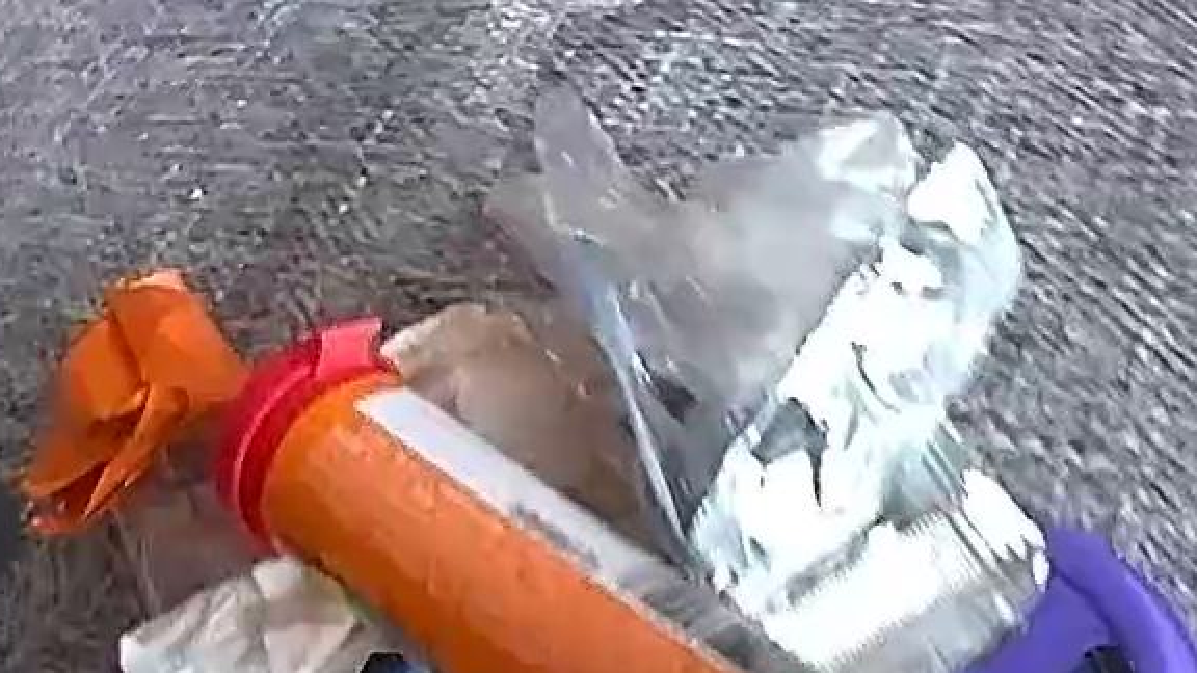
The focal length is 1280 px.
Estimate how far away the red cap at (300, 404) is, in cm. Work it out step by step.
Real size ≈ 2.9 cm
Opposite edges: (227, 501), (364, 321)
Size in pixels = √((364 − 227)² + (501 − 321)²) = 226 px
Depth = focal length × real size / size in pixels = 1280 × 2.9 / 226 = 16.4 cm
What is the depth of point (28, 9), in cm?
35.0
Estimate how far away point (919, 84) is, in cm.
25.2
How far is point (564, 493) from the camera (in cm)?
15.0
